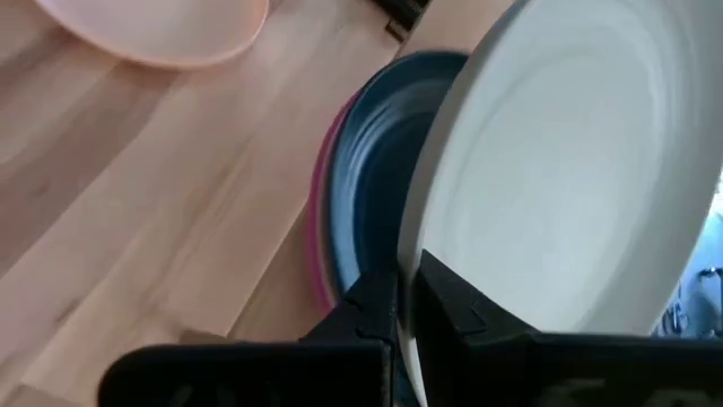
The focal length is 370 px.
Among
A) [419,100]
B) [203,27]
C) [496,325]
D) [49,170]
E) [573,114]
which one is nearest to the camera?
[496,325]

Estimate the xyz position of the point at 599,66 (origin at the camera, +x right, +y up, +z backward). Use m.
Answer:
(0.090, 0.054, -0.142)

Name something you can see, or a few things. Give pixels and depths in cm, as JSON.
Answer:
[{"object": "charcoal plate", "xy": [379, 193], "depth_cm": 16.5}]

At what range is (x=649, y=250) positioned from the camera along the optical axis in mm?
192

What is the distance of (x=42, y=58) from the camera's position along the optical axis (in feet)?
0.84

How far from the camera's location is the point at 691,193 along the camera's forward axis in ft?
0.62

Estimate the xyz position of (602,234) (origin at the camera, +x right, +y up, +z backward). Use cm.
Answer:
(11.5, -1.5, -17.9)

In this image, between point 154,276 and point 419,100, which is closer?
point 419,100

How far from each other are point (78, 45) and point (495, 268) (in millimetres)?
328

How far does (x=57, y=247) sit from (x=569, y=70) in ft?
1.01

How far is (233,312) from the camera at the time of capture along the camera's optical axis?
28.3 cm

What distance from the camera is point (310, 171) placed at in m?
0.35

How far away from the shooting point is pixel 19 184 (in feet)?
0.77

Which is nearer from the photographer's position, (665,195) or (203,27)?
(665,195)

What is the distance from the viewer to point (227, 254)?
0.956ft

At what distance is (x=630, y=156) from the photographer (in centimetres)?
17.3

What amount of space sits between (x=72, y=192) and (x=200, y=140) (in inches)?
3.70

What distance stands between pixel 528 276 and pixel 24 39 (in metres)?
0.35
